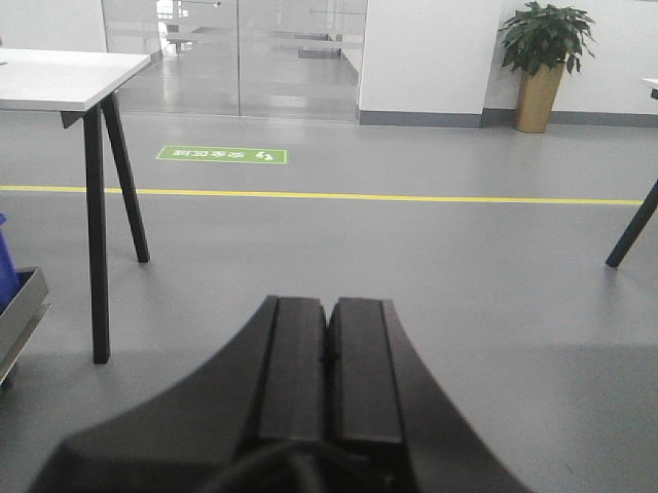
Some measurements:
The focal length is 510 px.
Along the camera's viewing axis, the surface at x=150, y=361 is 4.6 feet out.
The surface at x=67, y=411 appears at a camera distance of 4.1 feet.
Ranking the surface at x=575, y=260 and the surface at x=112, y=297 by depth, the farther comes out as the surface at x=575, y=260.
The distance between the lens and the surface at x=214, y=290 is 5.7 feet.
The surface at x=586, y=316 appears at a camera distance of 5.7 feet.
